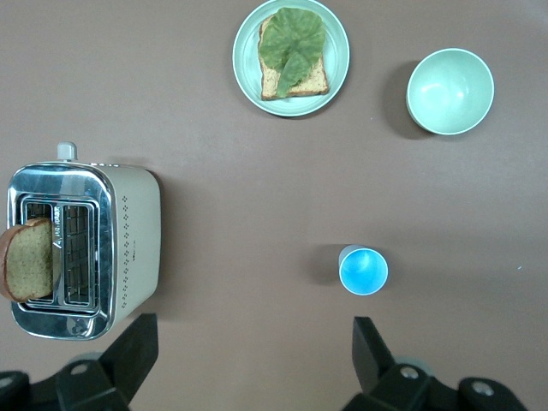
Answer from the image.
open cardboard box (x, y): Can't see any open cardboard box.
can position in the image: Not in view.
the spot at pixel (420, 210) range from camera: 60.0 centimeters.
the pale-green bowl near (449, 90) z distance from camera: 56.5 centimeters.
